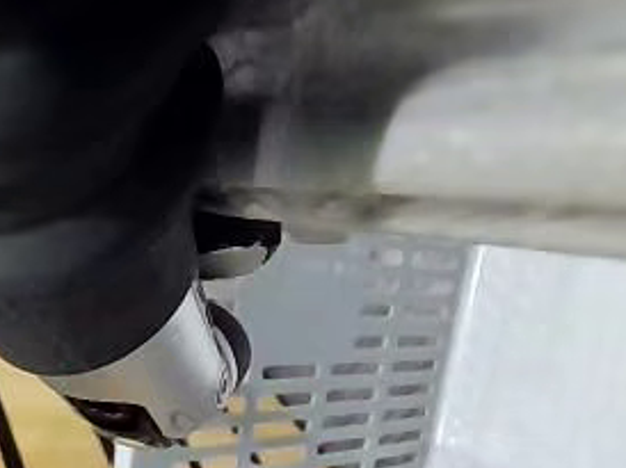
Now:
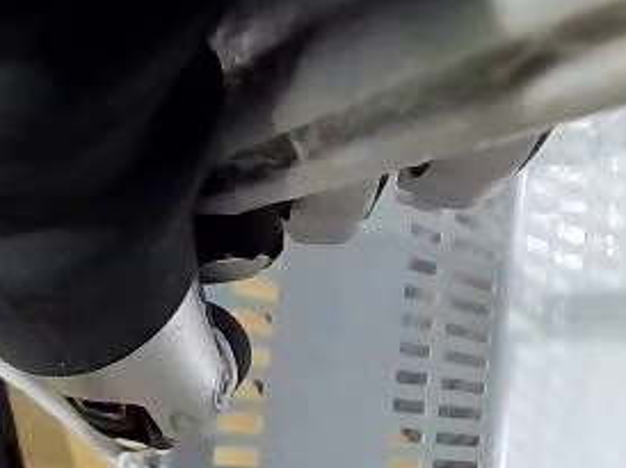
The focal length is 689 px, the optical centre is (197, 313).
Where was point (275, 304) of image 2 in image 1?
hidden
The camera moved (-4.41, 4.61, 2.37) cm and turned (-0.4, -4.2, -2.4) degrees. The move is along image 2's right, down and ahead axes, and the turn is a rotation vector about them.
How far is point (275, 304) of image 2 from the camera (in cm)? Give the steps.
Same point in image 1: hidden, so can't triangulate
Depth ≈ 26.0 cm
